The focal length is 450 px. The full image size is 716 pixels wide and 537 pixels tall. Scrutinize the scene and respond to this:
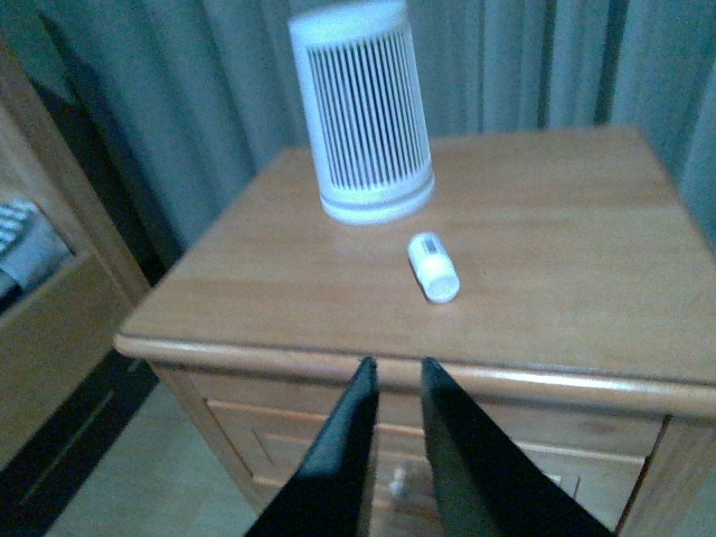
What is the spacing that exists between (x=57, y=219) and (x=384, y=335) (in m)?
0.590

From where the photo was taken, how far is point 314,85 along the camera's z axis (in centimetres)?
43.3

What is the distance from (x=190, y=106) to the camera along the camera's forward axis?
844mm

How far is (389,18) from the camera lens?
0.406 meters

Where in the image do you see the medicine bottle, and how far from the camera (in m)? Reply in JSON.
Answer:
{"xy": [433, 267], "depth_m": 0.364}

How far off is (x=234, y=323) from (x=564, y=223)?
13.15 inches

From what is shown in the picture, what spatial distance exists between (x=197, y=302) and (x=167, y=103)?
0.613 meters

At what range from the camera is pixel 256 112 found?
0.817m

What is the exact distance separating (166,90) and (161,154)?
0.128 meters

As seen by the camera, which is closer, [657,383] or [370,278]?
[657,383]

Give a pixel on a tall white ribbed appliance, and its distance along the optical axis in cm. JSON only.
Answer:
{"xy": [360, 112], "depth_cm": 43.6}

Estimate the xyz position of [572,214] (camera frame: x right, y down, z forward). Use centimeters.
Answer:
(21.6, -6.0, 44.9)

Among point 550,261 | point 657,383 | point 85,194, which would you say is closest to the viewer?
point 657,383

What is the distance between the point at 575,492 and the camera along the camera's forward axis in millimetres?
379

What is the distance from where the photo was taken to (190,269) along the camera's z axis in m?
0.517

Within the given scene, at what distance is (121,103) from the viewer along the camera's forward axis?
88.3 centimetres

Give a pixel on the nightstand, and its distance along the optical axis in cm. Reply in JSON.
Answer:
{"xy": [559, 257], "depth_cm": 39.7}

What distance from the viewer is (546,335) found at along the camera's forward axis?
1.084ft

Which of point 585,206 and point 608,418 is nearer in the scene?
point 608,418

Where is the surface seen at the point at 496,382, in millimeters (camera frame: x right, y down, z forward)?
(94, 74, 305)
